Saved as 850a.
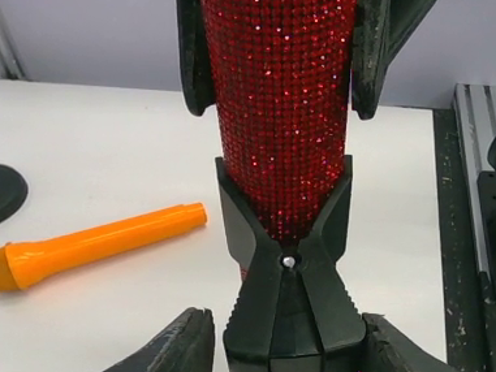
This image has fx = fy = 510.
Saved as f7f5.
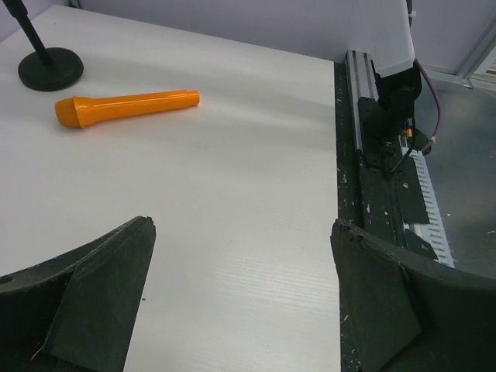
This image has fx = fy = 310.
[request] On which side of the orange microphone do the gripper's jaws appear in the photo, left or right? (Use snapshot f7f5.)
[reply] right
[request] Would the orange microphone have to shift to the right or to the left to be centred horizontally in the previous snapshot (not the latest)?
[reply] right
